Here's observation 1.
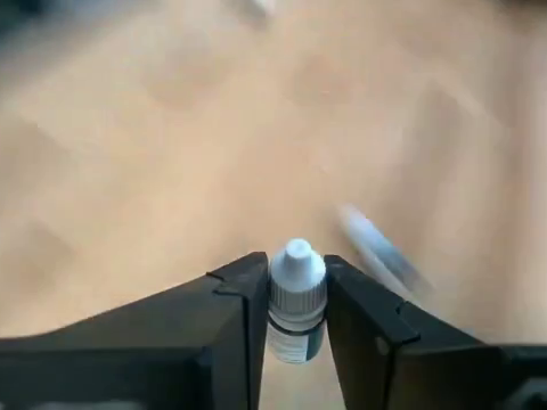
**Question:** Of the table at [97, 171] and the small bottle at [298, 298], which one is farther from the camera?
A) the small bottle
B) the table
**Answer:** B)

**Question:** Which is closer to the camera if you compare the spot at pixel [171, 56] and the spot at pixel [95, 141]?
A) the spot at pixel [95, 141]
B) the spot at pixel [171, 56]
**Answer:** A)

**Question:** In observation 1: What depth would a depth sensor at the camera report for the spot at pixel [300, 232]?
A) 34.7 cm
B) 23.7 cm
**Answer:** B)

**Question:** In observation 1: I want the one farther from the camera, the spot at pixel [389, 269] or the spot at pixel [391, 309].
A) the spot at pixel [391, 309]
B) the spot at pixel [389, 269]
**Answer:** B)

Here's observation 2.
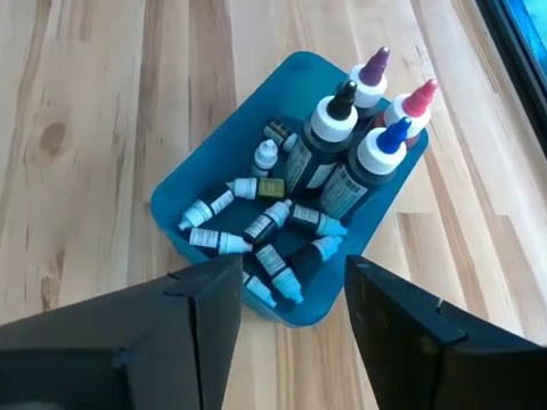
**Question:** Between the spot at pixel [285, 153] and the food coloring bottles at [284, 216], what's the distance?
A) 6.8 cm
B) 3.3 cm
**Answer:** A)

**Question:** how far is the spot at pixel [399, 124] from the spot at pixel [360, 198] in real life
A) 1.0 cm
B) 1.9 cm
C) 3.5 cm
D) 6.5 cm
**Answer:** D)

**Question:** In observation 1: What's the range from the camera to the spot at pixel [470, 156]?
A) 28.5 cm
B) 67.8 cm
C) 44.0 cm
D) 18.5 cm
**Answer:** A)

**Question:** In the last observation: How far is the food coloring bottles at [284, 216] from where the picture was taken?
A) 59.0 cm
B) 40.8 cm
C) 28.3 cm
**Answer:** C)

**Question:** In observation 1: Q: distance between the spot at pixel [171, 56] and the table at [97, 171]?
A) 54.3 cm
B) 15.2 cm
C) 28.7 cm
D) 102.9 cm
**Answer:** B)

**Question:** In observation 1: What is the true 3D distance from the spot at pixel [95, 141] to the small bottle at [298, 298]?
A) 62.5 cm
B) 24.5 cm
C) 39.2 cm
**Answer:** B)

